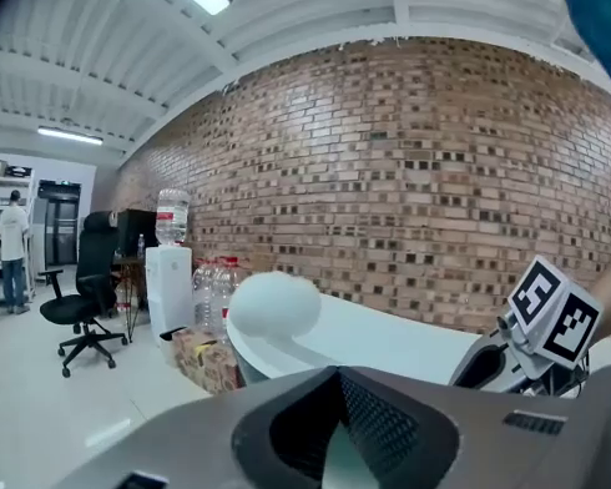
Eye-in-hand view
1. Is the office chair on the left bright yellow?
No, the office chair is black.
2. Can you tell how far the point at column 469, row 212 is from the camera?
About 726 millimetres from the camera.
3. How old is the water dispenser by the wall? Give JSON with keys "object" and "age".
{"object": "water dispenser", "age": "can't tell from the photo"}
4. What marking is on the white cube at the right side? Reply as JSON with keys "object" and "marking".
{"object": "white cube", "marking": "black and white square fiducial-style patterns"}
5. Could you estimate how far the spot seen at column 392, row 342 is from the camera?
Roughly 750 millimetres.
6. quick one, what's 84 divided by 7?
84 divided by 7 is 12.
